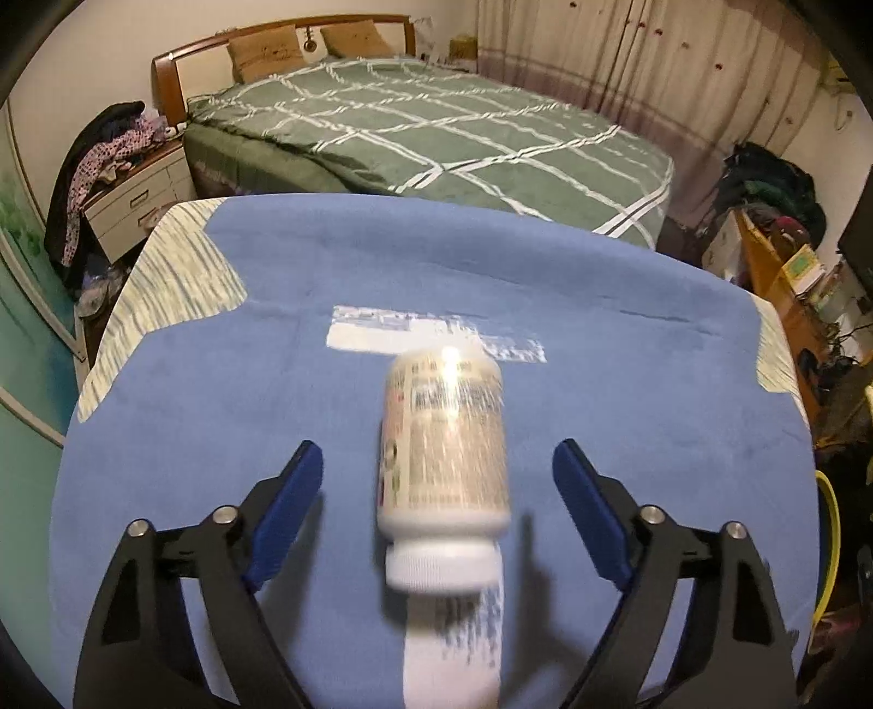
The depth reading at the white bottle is 84 millimeters.
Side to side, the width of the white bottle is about 38 millimeters.
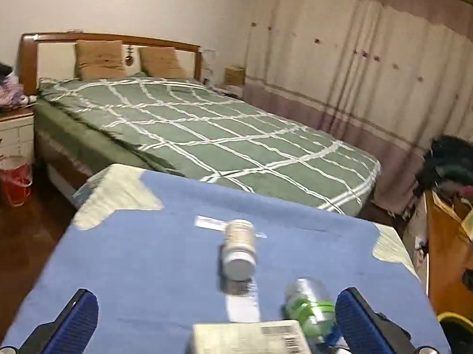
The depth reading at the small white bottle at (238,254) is 364 millimeters.
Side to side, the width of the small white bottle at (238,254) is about 43 millimeters.
